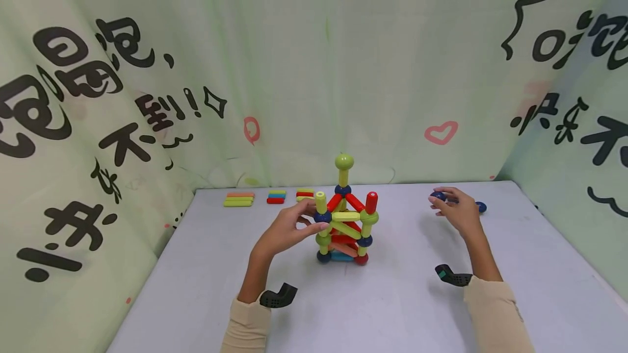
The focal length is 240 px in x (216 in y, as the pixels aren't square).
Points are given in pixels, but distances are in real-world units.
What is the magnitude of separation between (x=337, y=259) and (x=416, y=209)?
0.947 feet

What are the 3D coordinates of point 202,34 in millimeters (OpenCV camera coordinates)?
(-210, -319, 486)

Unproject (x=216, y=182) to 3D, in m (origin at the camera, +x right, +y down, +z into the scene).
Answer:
(-0.293, 0.024, 0.788)

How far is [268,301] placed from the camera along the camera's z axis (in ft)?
1.302

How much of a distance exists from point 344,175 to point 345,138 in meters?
0.232

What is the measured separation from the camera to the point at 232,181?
2.535ft

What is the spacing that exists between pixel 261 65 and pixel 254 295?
52.8 cm

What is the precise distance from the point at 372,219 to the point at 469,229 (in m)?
0.196

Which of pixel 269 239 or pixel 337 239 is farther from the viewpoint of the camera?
pixel 337 239

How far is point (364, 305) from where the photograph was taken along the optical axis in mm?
487

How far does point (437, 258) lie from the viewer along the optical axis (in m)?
0.552

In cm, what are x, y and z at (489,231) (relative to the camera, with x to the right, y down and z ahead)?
(47.5, 16.0, 62.0)

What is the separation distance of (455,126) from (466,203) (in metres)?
0.255

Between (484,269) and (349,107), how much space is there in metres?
0.468

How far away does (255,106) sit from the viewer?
623 millimetres

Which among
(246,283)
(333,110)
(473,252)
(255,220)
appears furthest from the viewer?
(255,220)

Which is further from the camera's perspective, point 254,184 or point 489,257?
point 254,184

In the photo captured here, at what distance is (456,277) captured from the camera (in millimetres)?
443

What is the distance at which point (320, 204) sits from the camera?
1.392ft

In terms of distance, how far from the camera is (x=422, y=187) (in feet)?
2.506

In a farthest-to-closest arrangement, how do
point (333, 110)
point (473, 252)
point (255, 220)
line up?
point (255, 220)
point (333, 110)
point (473, 252)

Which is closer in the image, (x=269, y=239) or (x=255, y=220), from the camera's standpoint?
(x=269, y=239)

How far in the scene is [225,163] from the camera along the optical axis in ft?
2.380
